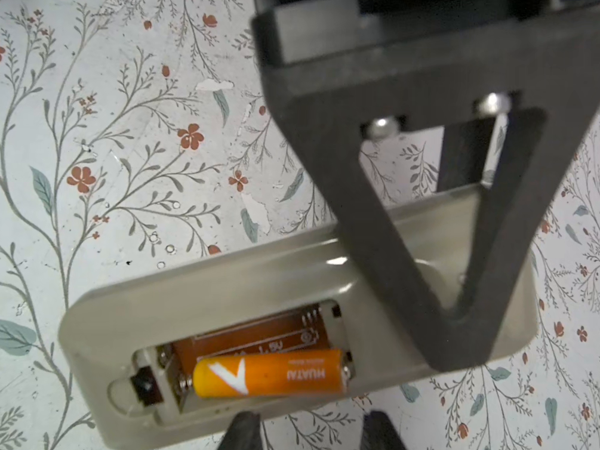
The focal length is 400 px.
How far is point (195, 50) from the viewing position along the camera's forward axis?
314 mm

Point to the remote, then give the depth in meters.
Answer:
(239, 286), 0.105 meters

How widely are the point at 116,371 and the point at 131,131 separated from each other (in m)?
0.210

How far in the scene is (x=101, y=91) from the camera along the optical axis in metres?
0.279

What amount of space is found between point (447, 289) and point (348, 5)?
0.069 m

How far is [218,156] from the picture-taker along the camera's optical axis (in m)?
0.304

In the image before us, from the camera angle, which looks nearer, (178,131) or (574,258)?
(178,131)

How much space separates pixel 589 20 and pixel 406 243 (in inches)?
2.24

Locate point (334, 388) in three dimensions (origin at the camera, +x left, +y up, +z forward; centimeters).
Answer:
(-0.9, -3.9, 10.6)

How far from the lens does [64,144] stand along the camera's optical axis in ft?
0.862

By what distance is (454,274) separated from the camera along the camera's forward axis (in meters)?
0.102

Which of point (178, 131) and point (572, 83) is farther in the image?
point (178, 131)

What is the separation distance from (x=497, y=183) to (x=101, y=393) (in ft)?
0.370

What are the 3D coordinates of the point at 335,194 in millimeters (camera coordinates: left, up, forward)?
(-7, 6, 80)

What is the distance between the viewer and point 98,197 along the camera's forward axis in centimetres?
26.5

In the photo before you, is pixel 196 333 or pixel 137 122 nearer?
pixel 196 333

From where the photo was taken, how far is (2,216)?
0.793ft

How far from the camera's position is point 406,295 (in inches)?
3.68

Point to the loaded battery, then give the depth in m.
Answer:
(270, 372), 0.107 m
